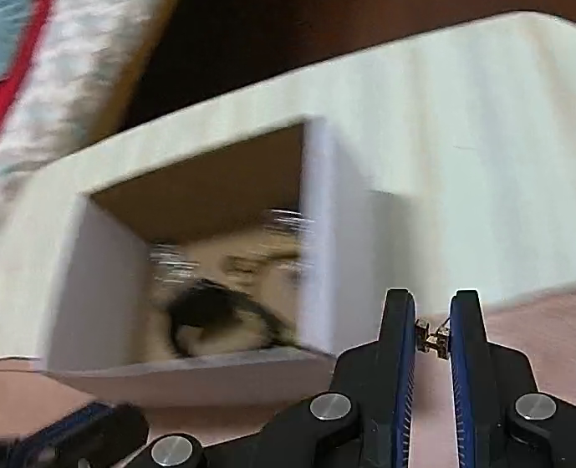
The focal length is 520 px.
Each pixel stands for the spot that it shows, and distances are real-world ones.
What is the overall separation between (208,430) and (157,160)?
0.23 meters

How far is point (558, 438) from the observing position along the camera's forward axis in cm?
6.5

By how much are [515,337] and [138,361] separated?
0.757 ft

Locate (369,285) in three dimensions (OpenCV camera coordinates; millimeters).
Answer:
(38, 24, 241)

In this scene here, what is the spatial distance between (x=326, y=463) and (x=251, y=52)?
1327mm

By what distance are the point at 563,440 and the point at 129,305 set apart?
308 mm

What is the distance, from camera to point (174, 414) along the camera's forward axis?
288 mm

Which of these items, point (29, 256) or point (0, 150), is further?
point (0, 150)

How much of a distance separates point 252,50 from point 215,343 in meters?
1.14

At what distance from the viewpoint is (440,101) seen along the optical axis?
0.30 m

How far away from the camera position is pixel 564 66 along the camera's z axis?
10.01 inches

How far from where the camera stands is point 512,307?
21.9cm

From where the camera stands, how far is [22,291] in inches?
17.32

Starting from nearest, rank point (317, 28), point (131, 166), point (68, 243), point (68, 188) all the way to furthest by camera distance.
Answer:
point (68, 243)
point (131, 166)
point (68, 188)
point (317, 28)

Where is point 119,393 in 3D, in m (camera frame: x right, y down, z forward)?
(-0.097, 0.087, 0.266)

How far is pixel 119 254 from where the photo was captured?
33.7 centimetres

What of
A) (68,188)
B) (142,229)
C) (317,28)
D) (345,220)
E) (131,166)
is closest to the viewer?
(345,220)

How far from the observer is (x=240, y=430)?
0.26 metres

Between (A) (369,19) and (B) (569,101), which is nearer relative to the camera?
(B) (569,101)

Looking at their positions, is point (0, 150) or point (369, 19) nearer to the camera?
point (0, 150)

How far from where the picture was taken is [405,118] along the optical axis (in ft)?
1.01

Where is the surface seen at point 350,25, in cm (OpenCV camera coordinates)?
(13.6, -49.8, 116.0)

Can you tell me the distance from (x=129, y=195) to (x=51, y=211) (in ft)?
0.70
